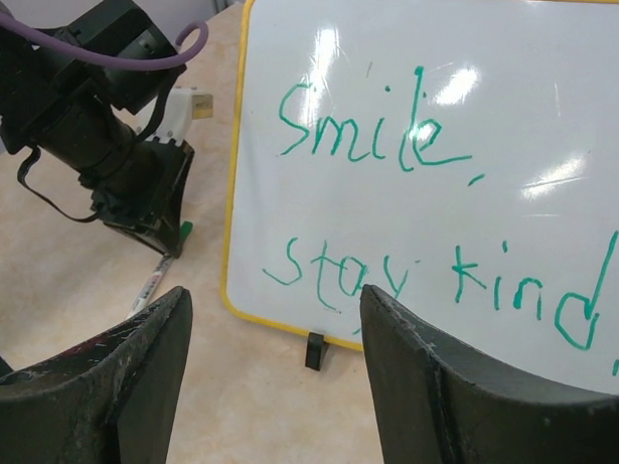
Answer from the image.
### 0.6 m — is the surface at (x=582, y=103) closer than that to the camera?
Yep.

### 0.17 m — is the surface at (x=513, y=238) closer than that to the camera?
Nope.

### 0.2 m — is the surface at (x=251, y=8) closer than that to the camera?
Nope.

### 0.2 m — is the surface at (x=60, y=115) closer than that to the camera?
Nope.

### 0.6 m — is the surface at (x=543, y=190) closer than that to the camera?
Yep.

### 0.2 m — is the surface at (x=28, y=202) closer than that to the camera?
Nope.

